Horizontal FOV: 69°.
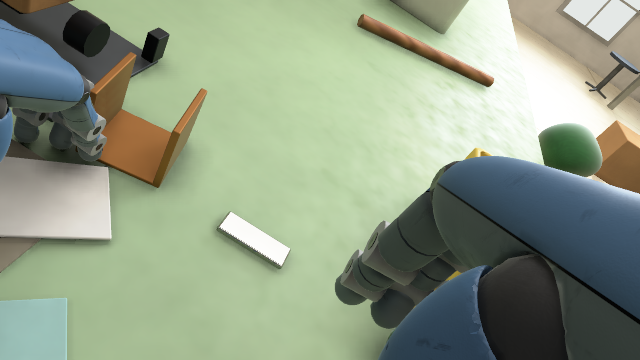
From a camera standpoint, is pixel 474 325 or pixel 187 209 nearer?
pixel 474 325

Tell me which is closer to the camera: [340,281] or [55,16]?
[340,281]

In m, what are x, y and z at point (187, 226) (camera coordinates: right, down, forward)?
(-0.151, 0.053, 0.530)

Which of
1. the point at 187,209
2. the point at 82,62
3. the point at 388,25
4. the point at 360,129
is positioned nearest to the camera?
the point at 187,209

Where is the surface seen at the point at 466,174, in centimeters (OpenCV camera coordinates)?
(5.3, -0.2, 16.8)

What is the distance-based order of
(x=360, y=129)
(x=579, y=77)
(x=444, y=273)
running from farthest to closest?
(x=579, y=77) > (x=360, y=129) > (x=444, y=273)

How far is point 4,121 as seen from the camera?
0.308m

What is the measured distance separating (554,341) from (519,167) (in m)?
0.065

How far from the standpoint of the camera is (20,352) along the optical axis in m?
0.365

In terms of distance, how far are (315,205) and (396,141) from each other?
0.316 meters

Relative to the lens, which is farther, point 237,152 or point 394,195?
point 394,195

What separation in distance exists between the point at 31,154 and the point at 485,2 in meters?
2.477

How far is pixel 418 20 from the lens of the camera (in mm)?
1594

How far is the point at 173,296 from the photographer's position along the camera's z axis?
463mm

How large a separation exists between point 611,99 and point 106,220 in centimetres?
765.9

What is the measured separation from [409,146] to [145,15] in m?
0.538

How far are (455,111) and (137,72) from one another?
0.790 metres

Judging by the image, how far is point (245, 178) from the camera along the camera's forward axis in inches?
24.87

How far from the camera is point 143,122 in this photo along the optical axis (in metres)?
0.604

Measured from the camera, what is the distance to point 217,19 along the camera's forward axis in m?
0.905

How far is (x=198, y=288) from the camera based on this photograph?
0.482 meters

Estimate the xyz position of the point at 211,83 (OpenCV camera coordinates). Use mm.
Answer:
(-174, -155, 747)

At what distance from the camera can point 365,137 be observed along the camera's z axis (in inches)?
34.08
